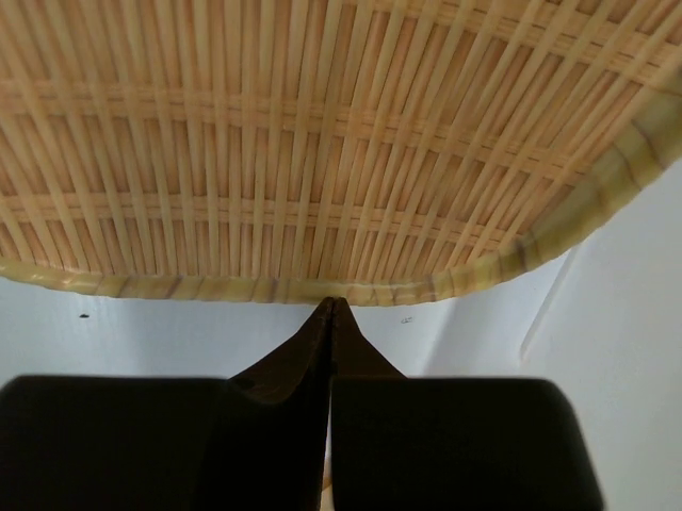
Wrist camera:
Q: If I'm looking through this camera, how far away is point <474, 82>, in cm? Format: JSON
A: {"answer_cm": 11.7}
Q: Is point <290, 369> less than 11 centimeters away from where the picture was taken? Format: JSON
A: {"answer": true}
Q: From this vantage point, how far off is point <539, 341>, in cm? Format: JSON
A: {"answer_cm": 18.9}
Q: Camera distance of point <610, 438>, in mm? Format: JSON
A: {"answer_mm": 249}
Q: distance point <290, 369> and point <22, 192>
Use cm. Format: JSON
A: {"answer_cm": 9.4}
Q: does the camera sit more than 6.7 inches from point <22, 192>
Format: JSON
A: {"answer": false}
